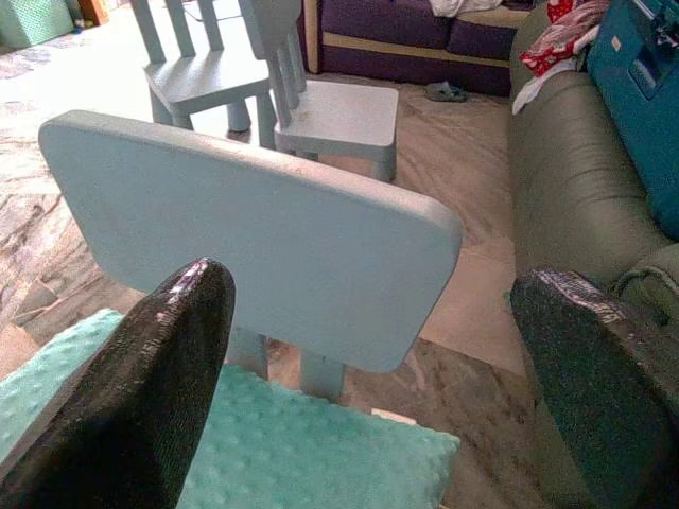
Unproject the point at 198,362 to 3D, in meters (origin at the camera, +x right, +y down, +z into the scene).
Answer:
(-0.026, 0.020, 0.080)

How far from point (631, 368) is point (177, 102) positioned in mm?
1255

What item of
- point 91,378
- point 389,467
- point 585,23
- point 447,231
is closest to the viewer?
point 91,378

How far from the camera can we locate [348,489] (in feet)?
1.15

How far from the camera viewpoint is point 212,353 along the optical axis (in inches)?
3.43

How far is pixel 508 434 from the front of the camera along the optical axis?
2.829 feet

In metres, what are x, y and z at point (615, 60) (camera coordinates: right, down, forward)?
(0.525, -0.360, 0.813)

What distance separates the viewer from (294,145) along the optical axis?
1.06m

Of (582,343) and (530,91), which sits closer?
(582,343)

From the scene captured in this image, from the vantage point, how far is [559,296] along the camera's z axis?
8.3cm

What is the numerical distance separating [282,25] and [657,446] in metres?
1.08

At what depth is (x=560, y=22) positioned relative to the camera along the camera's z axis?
3.319 ft

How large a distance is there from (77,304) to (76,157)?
81.7cm

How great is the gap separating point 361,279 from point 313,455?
16.0cm

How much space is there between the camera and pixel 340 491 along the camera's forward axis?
13.73 inches

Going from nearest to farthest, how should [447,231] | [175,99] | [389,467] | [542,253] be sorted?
[447,231], [389,467], [542,253], [175,99]

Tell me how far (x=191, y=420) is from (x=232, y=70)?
136.1 cm

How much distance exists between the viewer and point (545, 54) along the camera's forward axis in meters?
1.02

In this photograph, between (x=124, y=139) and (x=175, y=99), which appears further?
(x=175, y=99)

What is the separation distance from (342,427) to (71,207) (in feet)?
1.11

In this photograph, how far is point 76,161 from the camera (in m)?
0.38

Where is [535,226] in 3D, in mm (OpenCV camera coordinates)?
(387, -49, 848)

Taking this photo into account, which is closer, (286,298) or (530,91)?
(286,298)
